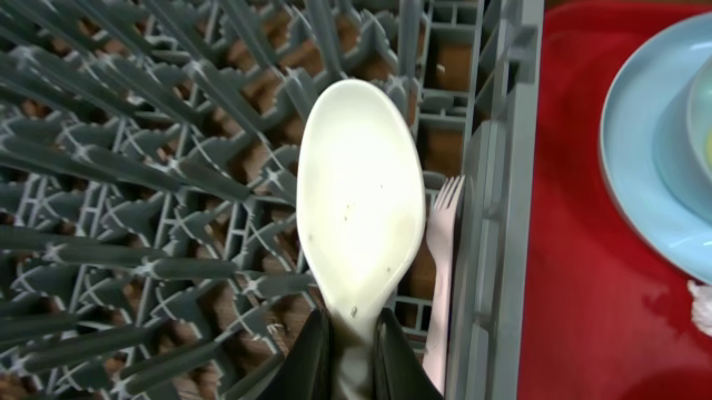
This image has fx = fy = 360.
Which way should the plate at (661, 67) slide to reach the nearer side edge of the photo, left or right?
right
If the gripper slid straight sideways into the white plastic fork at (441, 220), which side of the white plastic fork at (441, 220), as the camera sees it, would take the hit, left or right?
left
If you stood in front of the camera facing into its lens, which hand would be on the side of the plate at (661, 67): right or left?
left
